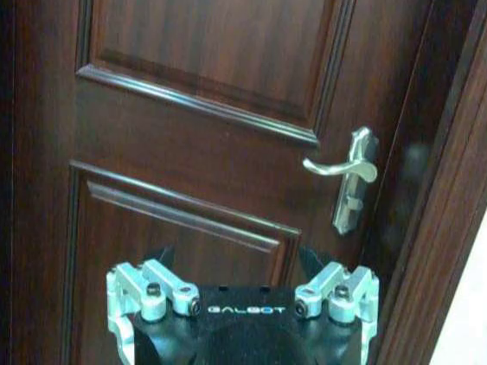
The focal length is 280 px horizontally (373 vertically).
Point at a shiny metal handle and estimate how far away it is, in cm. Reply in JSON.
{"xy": [361, 168], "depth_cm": 43.8}
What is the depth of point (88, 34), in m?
0.482
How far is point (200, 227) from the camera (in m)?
0.525
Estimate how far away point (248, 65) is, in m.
0.471
